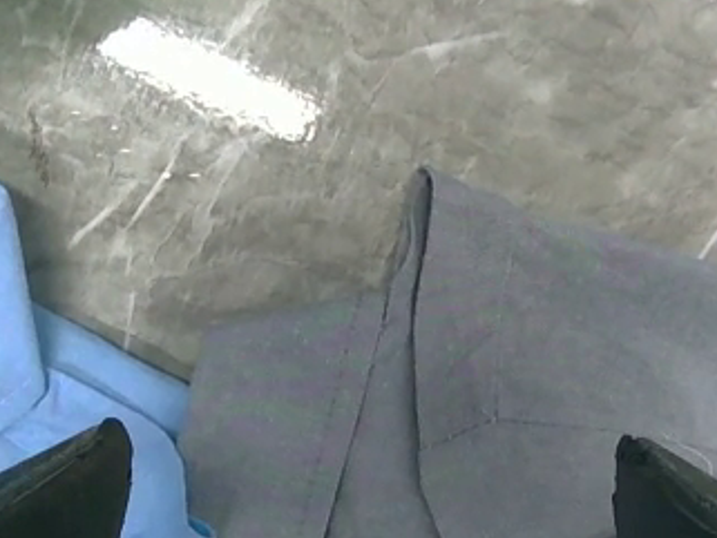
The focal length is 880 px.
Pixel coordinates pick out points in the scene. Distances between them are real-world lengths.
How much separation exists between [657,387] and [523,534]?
60 mm

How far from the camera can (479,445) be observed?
24.8 cm

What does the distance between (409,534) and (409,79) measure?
0.128 metres

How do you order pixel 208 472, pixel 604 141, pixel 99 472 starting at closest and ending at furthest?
1. pixel 99 472
2. pixel 208 472
3. pixel 604 141

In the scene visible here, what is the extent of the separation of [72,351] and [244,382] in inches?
1.71

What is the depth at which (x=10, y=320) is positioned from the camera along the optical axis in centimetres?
20.2

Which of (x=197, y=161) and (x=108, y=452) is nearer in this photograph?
(x=108, y=452)

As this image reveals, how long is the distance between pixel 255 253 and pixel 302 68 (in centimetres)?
5.0

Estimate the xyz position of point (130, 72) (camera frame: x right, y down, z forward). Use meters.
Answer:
(-0.058, -0.050, 0.230)

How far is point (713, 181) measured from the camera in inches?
9.94

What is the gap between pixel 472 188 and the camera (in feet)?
0.798

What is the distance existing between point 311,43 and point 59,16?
63 millimetres

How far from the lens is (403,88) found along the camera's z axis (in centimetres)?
23.9

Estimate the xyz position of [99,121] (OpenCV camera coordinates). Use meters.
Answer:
(-0.066, -0.037, 0.230)

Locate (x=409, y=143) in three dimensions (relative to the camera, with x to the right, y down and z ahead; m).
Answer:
(0.014, -0.033, 0.240)

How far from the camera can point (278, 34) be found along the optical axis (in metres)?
0.234

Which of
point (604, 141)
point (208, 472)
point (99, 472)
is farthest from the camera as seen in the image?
point (604, 141)

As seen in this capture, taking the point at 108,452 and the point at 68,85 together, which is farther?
the point at 68,85

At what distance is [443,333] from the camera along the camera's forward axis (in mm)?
245

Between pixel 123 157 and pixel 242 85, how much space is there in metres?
0.036

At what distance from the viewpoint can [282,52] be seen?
23.4 cm

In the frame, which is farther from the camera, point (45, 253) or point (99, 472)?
point (45, 253)

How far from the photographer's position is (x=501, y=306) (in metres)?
0.247
